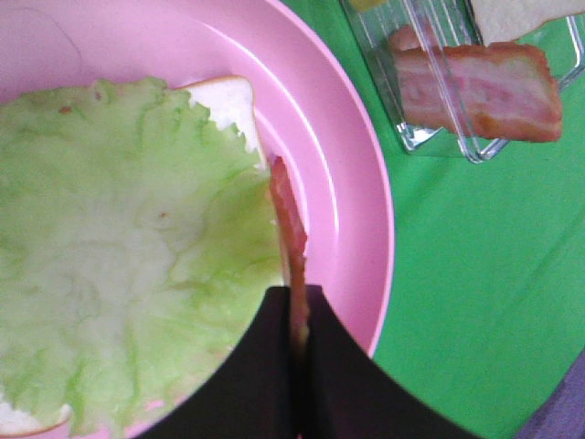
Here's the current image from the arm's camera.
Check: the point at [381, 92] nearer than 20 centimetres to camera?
no

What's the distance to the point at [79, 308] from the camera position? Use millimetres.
about 143 millimetres

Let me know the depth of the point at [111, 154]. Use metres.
about 0.146 metres

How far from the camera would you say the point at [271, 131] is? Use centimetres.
about 20.3 centimetres

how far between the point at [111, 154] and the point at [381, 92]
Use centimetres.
about 15.7 centimetres

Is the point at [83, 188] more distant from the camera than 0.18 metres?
no

